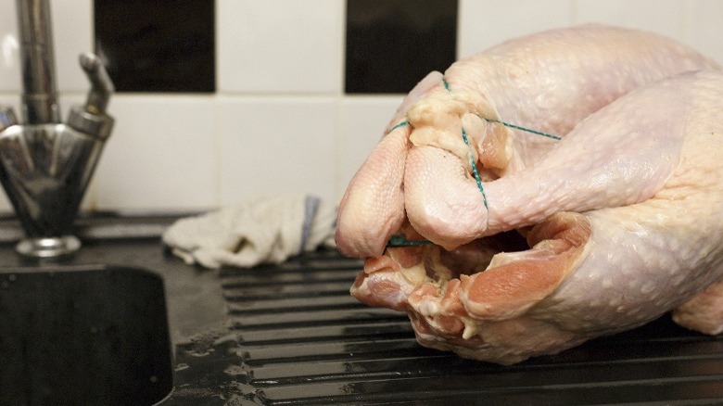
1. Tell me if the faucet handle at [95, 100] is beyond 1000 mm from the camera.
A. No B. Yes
B
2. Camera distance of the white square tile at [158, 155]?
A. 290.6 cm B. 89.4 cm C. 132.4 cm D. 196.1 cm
C
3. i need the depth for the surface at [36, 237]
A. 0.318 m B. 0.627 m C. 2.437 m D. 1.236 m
D
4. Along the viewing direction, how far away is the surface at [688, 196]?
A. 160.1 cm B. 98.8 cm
B
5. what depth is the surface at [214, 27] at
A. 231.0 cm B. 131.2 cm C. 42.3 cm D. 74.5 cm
B
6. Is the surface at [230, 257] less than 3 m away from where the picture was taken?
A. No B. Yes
B
